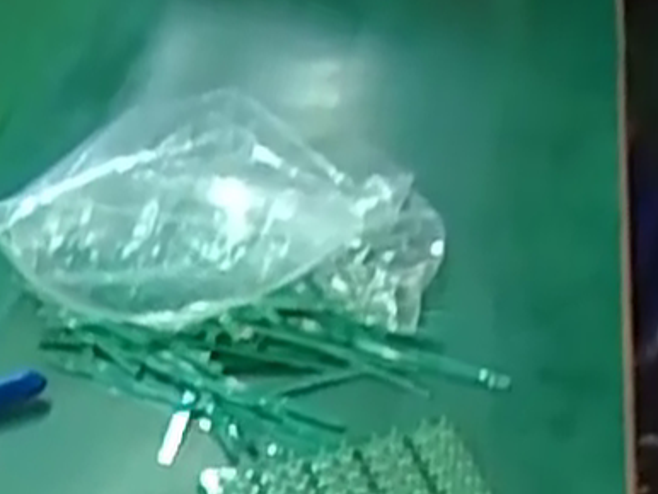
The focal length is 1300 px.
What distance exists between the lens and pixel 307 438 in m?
0.46

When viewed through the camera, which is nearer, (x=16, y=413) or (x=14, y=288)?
(x=16, y=413)

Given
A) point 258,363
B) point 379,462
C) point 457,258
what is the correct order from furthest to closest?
point 457,258
point 258,363
point 379,462

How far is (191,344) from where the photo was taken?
19.48 inches

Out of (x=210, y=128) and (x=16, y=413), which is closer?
(x=16, y=413)

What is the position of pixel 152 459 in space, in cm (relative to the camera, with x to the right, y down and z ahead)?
(-6.3, 7.6, 46.2)

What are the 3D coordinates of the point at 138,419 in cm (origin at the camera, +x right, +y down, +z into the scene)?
(-7.0, 6.4, 47.4)

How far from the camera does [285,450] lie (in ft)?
1.47

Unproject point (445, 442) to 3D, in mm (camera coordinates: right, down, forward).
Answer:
(40, 67, 448)

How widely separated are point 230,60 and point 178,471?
1.169 ft

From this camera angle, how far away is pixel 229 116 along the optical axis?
1.713 ft

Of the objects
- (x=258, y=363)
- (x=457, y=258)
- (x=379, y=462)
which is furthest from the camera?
(x=457, y=258)

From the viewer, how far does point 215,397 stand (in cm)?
47.1

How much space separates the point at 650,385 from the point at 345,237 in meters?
0.59

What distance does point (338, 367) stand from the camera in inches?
19.33

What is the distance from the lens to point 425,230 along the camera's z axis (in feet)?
1.78

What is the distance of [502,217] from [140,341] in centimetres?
17.4

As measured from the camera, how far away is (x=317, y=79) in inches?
28.80

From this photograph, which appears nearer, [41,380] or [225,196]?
[41,380]

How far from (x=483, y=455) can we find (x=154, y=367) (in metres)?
0.13

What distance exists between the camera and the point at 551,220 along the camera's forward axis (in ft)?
1.89

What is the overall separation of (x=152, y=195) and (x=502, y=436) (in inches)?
7.64

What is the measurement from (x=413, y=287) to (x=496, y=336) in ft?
0.13
